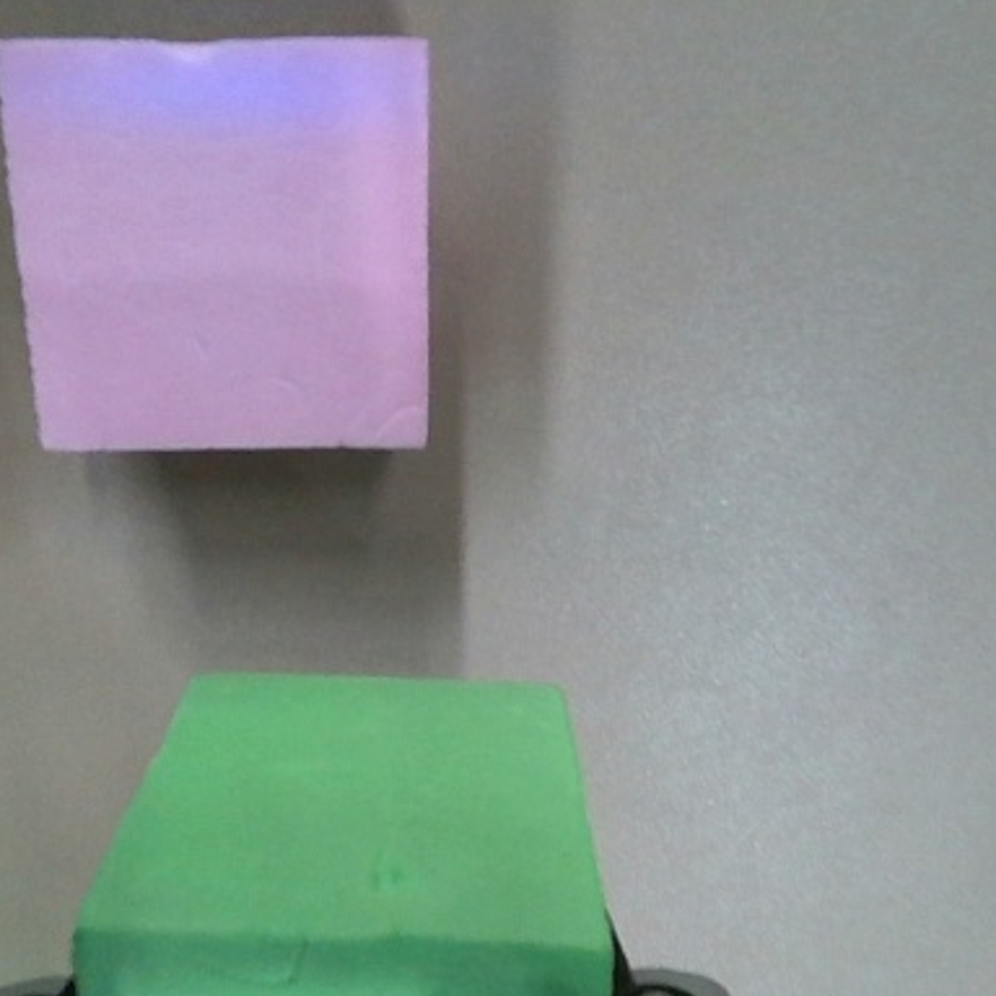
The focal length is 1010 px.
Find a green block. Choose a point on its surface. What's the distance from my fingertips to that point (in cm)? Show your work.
Where the fingertips would meet: at (367, 906), depth ≈ 16.4 cm
Green block: at (343, 940), depth ≈ 10.3 cm
Forward = object depth - fingertip depth = 10.3 - 16.4 = -6.1 cm
Right of the fingertips ≈ 0.1 cm
Down from the fingertips ≈ -1.9 cm
Straight-line distance = √(forward² + right² + down²) = √((-6.1)² + 0.1² + (-1.9)²) = 6.4 cm
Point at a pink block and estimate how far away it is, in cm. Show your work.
Position in the image: (224, 198)
Edges: (18, 245), (427, 242)
Apparent span = √((427 - 18)² + (245 - 242)²) = 409 px
Physical span ≈ 6.1 cm
Distance from the camera = focal length · physical span / apparent span = 1010 · 6.1 / 409 = 15.1 cm
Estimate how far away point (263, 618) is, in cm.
23.6
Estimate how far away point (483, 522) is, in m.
0.224
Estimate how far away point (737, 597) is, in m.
0.226
